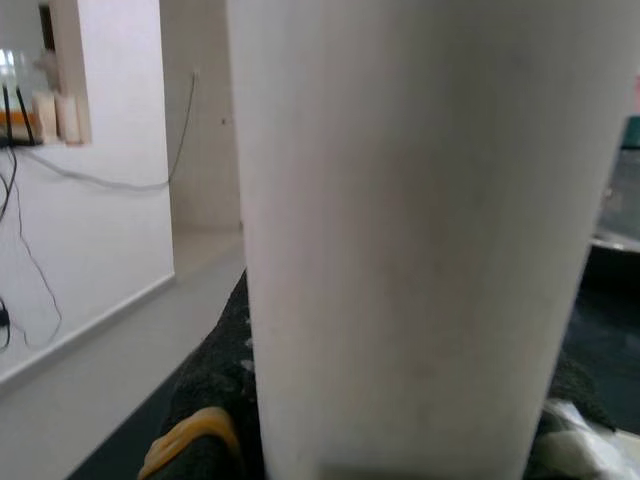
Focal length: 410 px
Estimate how far the leg at (409, 230) lies from the spot at pixel (283, 83) in the physical scene. Use a full sentence.
The direct distance between the spot at pixel (283, 83) and the leg at (409, 230) works out to 0.9 in.
Estimate the distance that separates the spot at pixel (378, 100) and the spot at pixel (423, 154). Use a full sentence.
The estimated distance from the spot at pixel (423, 154) to the spot at pixel (378, 100) is 0.3 in.
Does the spot at pixel (283, 83) lie beyond 1 in of the camera? (yes/no)
Yes
